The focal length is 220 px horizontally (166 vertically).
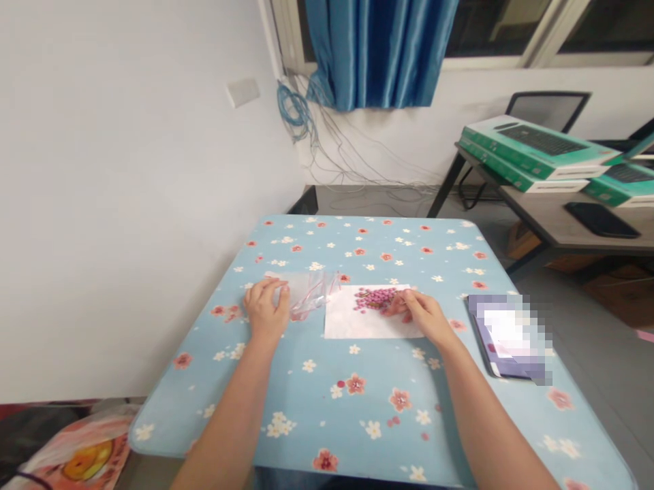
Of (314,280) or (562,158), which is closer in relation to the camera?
(314,280)

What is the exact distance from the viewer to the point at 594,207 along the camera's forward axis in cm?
49.2

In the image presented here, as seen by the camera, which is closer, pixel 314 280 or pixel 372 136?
pixel 314 280

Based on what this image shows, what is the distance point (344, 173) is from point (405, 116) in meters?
0.70

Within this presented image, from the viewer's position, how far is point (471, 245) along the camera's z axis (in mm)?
505

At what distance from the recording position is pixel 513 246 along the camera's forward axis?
125.8cm

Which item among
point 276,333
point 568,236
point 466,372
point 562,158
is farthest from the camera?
point 562,158

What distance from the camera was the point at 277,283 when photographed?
396 millimetres

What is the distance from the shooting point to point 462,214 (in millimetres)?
1679

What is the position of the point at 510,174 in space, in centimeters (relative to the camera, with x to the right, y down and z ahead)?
(54.0, -27.5, 61.5)

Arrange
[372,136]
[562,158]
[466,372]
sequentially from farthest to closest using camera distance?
[372,136]
[562,158]
[466,372]

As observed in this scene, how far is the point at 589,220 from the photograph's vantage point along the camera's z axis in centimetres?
45.7

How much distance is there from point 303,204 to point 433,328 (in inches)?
46.37

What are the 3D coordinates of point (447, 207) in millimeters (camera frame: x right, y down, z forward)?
(1055, -440, 1860)

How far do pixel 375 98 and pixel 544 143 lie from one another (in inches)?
48.51

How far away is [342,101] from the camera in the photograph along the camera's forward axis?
1378 millimetres

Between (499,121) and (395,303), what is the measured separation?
1.00 meters

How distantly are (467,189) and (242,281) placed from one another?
6.678ft

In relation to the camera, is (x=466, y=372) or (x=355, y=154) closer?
(x=466, y=372)

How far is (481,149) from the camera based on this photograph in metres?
0.75

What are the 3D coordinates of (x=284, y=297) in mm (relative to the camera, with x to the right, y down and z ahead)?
(-69, 117, 362)

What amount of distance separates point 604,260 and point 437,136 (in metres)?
1.50

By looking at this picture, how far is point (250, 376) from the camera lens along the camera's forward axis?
0.30m
